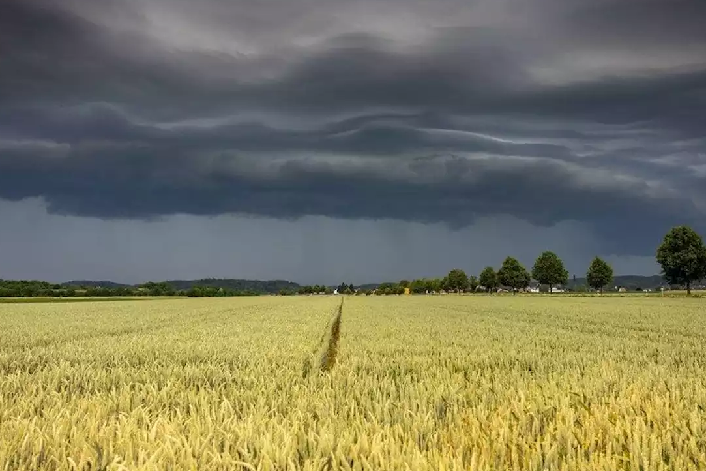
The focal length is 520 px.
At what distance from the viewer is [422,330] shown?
17.7 m

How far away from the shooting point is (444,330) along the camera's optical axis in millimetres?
17490

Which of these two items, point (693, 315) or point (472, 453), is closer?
point (472, 453)

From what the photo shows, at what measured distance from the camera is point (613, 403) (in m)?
5.19

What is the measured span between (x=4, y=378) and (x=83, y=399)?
10.7ft

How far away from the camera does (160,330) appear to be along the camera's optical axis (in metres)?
18.9

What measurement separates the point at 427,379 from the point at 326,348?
7.04 m

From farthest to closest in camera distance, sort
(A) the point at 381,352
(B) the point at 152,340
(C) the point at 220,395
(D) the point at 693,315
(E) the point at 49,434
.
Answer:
(D) the point at 693,315
(B) the point at 152,340
(A) the point at 381,352
(C) the point at 220,395
(E) the point at 49,434

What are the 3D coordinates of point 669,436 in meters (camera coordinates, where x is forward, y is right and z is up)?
(3.77, 2.32, -1.48)

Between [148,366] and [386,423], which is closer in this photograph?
[386,423]

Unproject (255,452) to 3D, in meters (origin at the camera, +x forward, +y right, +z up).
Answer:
(3.67, -0.68, -1.52)

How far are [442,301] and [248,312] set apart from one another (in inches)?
1578

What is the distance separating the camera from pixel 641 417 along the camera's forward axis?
441cm

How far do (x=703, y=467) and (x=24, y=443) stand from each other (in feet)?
15.0

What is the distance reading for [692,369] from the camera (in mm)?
8357

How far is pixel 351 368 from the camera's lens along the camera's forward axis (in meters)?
8.20

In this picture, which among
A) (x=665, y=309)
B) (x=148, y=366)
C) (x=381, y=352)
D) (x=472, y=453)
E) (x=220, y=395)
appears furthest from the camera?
(x=665, y=309)

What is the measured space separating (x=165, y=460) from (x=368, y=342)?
1017 centimetres

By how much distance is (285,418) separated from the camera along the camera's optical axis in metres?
4.31

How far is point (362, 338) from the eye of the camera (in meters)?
15.0

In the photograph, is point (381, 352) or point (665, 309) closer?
point (381, 352)

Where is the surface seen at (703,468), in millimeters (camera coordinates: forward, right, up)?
(3192, 2176, -1447)

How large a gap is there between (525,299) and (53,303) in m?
65.9
